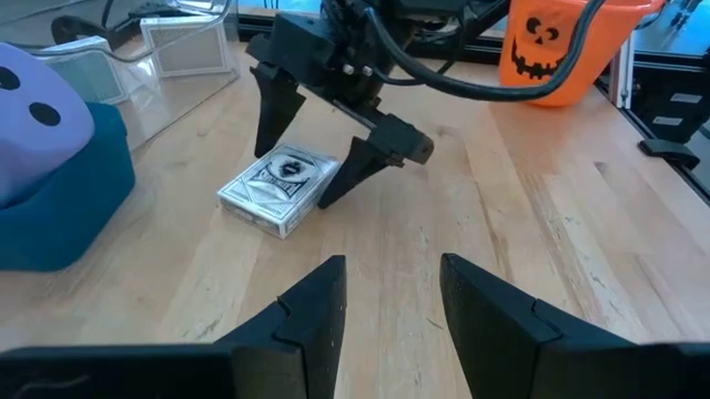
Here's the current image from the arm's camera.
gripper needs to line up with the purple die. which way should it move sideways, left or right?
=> left
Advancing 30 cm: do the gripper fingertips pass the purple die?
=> yep
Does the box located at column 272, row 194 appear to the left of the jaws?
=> yep
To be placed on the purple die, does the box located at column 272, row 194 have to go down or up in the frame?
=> up
